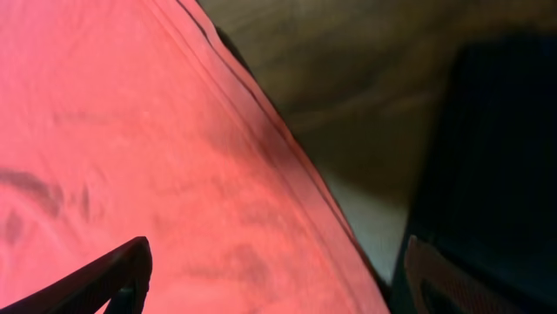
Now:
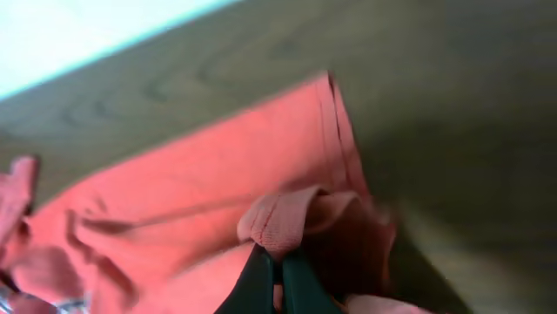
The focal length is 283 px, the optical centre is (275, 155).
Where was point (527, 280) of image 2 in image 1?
[308, 76]
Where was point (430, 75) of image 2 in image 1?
out of view
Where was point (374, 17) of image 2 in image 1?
out of view
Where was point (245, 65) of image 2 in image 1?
out of view
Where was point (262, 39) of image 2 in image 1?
out of view
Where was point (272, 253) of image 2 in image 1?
on the gripper
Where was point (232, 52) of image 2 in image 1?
out of view
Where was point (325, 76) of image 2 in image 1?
out of view
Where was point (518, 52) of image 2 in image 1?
out of view
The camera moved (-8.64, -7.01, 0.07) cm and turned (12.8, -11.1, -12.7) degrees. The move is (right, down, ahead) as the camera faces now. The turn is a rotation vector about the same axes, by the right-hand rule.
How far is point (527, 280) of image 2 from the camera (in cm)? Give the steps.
In image 1: (308, 76)
Lens distortion: small
With the camera's turn undone = (308, 76) rotated by (-12.8, 11.1, 12.7) degrees = (373, 154)
Shift in x = 373 - 527 = -154 px
Pixels from centre = 373 - 275 = 98 px
Depth = (focal length * move right - pixels from centre * move ahead) / shift = (283 * (-8.64) - 98 * 0.07) / (-154) = (-2445.12 - 6.86) / (-154) = -2451.98 / (-154) = 15.9 cm
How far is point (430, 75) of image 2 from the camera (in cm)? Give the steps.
In image 1: out of view, so can't triangulate
Estimated depth: about 21.8 cm
